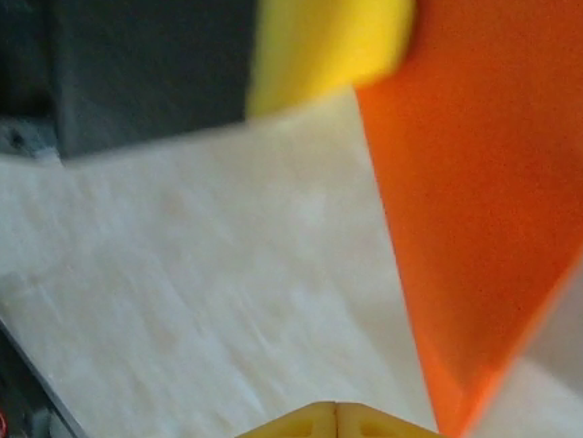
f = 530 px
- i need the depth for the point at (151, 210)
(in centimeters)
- 19 centimeters
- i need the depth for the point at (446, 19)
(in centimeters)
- 10 centimeters
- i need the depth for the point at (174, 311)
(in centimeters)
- 20 centimeters
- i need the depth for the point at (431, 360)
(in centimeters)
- 12 centimeters
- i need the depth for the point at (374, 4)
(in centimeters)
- 10 centimeters
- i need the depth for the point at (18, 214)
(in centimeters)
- 29 centimeters
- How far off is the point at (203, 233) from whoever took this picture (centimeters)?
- 17 centimeters
